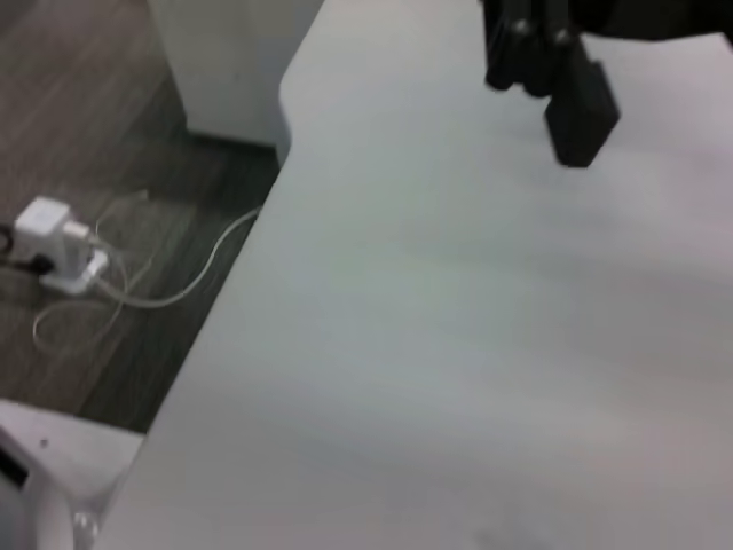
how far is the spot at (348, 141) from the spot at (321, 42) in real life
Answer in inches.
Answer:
Estimated: 3.5 in.
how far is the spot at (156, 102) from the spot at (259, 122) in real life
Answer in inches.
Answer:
Estimated: 14.9 in.
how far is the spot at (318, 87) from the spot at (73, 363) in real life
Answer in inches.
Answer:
Estimated: 37.9 in.
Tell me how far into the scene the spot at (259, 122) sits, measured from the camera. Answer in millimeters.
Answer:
Roughly 1345 mm from the viewpoint.
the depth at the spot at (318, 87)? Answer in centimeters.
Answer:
About 38.7 cm from the camera.
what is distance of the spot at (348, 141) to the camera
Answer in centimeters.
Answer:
The camera is 35.9 cm from the spot at (348, 141).
